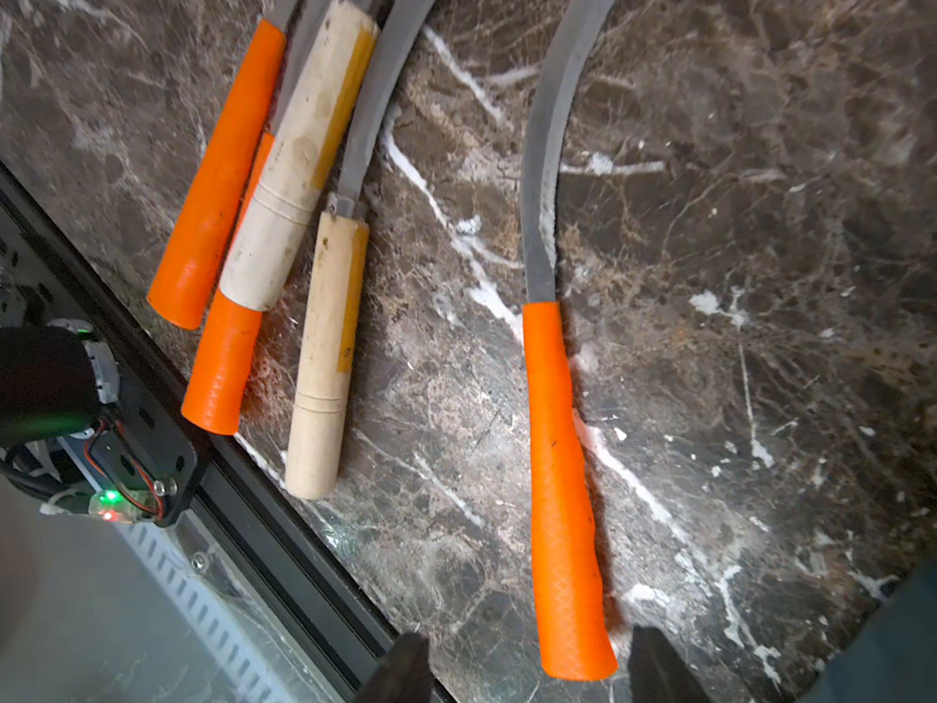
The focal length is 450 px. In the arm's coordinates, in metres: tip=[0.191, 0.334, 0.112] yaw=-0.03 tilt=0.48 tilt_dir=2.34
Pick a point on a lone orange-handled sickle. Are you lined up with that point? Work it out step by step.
Lone orange-handled sickle: pixel (559, 486)
Where the gripper would land: (616, 494)
Offset right in the picture: about -0.020 m
Offset up in the picture: about 0.005 m
Picture right, in the arm's axes = (cos(yaw), sin(yaw)) = (cos(-0.03), sin(-0.03)) = (1.000, -0.030)
Picture up, in the arm's axes = (-sin(yaw), cos(yaw)) = (0.030, 1.000)
Move = offset right * picture right + offset up * picture up = -0.020 * (1.000, -0.030) + 0.005 * (0.030, 1.000) = (-0.020, 0.006) m
Target = tip + move = (0.191, 0.334) + (-0.020, 0.006) = (0.171, 0.340) m
Distance to move = sqrt((-0.020)^2 + 0.006^2) = 0.021 m
Lined up (within 0.02 m)? 0.021 >= 0.02, so no
